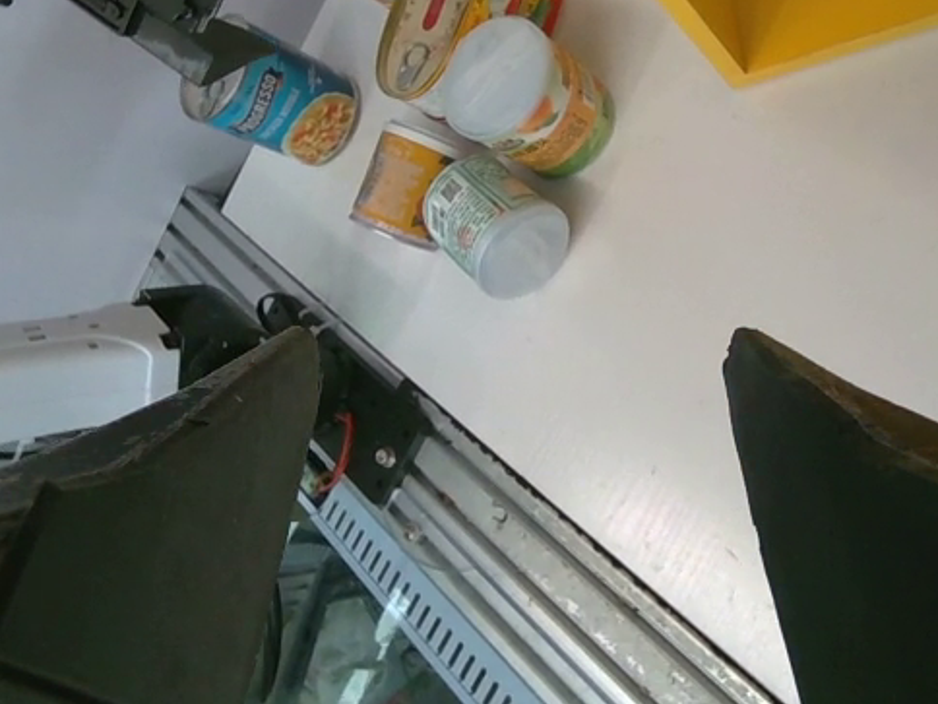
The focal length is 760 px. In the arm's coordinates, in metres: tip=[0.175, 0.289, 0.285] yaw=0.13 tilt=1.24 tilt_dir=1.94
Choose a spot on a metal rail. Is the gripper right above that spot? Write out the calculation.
Metal rail: at (485, 569)
Where the gripper would land: (837, 415)
Gap right in the picture ≈ -0.217 m
Gap up in the picture ≈ -0.087 m
Picture right, in the arm's axes = (cos(yaw), sin(yaw)) = (cos(0.13), sin(0.13)) = (0.992, 0.130)
Picture up, in the arm's axes = (-sin(yaw), cos(yaw)) = (-0.130, 0.992)
Move = gap right · picture right + gap up · picture up = -0.217 · (0.992, 0.130) + (-0.087) · (-0.130, 0.992) = (-0.204, -0.115) m
Goal = tip + move = (0.175, 0.289) + (-0.204, -0.115) = (-0.029, 0.174) m
Distance to move = √((-0.204)² + (-0.115)²) = 0.234 m
Lined up (within 0.02 m)? 0.234 ≥ 0.02, so no
